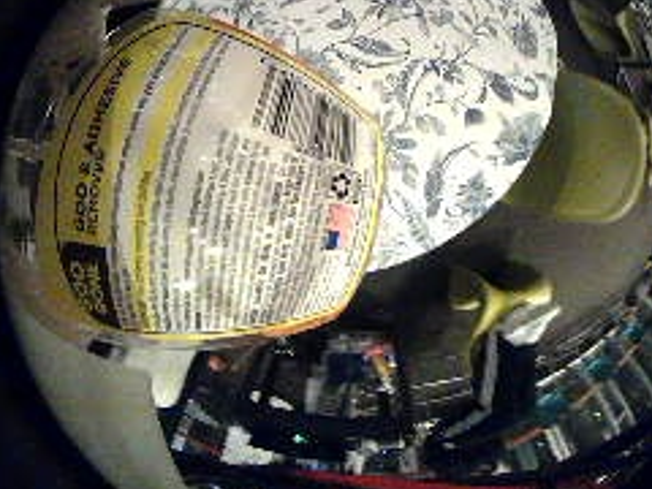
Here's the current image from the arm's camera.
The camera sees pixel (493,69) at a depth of 16.2 cm.
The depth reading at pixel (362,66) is 20.5 cm.
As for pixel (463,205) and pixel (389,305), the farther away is pixel (389,305).
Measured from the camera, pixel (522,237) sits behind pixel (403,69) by 90.7 cm.
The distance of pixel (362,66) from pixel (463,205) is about 25.8 cm.
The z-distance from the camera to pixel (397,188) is 27.8 cm.
